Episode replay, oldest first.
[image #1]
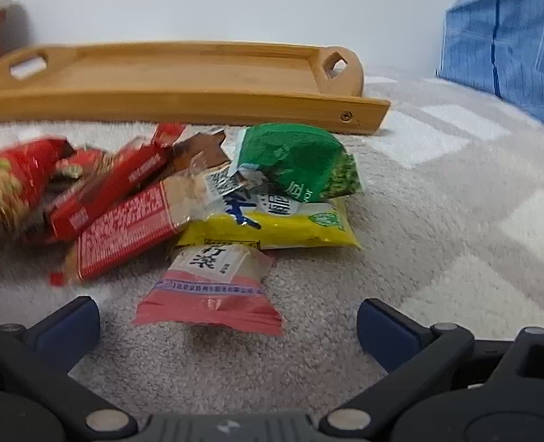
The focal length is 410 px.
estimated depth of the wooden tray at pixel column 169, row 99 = 277 mm
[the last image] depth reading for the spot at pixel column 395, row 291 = 173 mm
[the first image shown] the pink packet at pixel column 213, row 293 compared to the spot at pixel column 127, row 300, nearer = The pink packet at pixel column 213, row 293
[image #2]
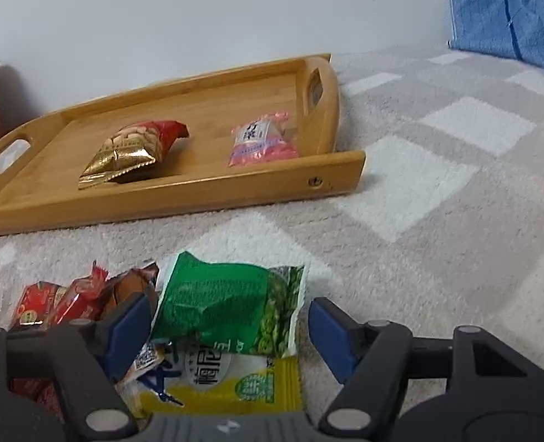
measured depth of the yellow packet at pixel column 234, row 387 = 151 mm
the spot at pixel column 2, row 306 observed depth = 225 mm
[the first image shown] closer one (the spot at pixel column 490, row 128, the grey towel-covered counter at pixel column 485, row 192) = The grey towel-covered counter at pixel column 485, row 192
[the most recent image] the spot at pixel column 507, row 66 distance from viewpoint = 430 mm
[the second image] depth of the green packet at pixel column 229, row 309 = 157 mm
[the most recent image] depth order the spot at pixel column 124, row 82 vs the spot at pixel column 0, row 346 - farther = The spot at pixel column 124, row 82
